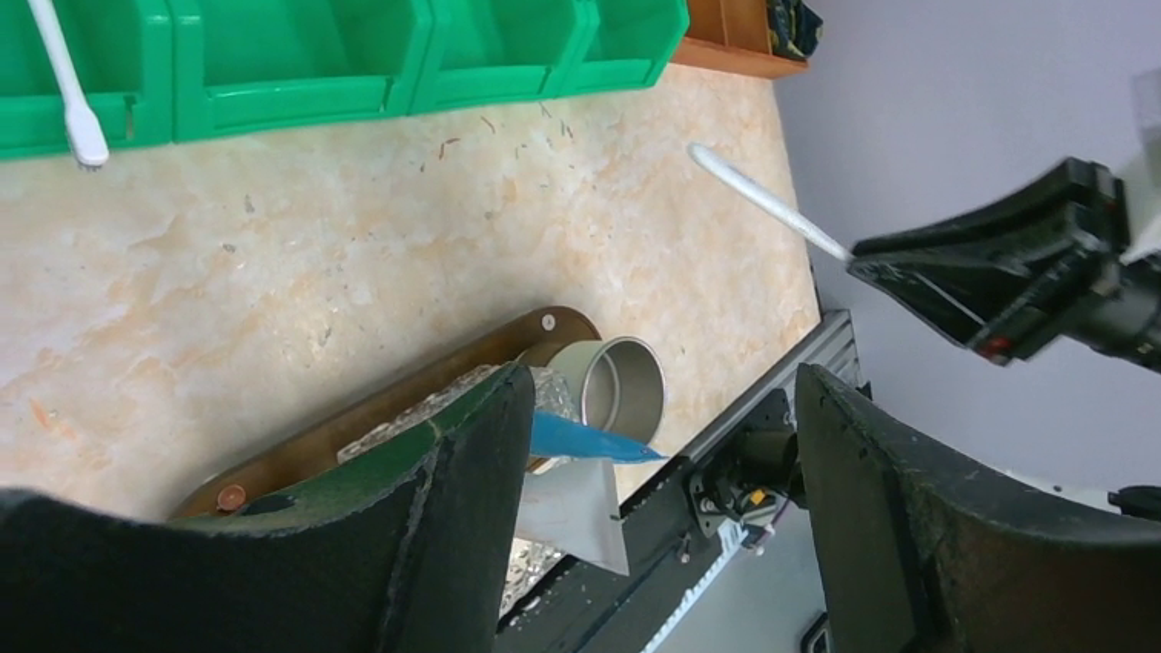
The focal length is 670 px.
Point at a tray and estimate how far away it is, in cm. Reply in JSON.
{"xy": [295, 460], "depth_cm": 34.0}
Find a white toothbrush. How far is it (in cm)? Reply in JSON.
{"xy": [88, 142], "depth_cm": 25.7}
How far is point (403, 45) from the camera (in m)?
0.355
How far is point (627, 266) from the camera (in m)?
0.582
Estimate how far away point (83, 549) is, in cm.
3.8
